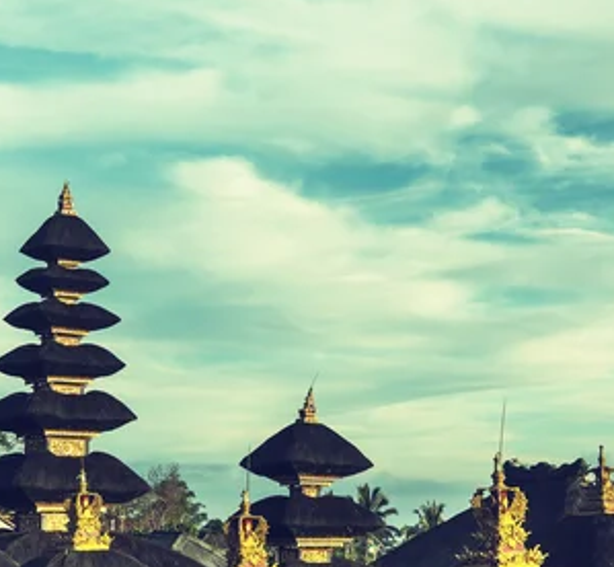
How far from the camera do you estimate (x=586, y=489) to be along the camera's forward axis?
3858 centimetres

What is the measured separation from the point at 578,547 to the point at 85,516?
12.3m

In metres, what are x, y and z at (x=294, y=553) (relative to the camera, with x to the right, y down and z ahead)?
(-0.35, 7.43, 40.66)

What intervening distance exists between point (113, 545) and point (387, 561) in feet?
30.7

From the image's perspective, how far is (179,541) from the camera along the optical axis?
64712 mm

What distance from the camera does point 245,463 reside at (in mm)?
39725

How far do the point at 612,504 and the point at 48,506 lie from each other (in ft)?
67.3

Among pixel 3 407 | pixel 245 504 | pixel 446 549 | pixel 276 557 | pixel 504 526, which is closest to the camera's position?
pixel 504 526

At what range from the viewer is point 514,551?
2498cm

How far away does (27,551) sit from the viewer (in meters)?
45.0

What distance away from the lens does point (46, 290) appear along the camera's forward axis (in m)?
57.5

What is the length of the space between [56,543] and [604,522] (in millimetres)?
18085

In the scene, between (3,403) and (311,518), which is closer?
(311,518)

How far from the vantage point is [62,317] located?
56.2 m

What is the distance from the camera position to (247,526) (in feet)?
97.2

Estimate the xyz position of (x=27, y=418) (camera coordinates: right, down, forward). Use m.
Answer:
(-9.90, 4.78, 52.00)

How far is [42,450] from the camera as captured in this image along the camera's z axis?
2049 inches

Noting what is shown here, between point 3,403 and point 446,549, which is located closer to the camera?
point 446,549

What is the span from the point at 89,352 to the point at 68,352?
0.95 m

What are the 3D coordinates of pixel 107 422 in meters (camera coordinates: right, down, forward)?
(-7.19, 5.01, 53.03)

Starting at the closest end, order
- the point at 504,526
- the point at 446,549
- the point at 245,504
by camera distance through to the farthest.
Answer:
1. the point at 504,526
2. the point at 245,504
3. the point at 446,549

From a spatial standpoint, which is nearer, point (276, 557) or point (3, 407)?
point (276, 557)

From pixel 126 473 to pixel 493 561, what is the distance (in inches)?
1157
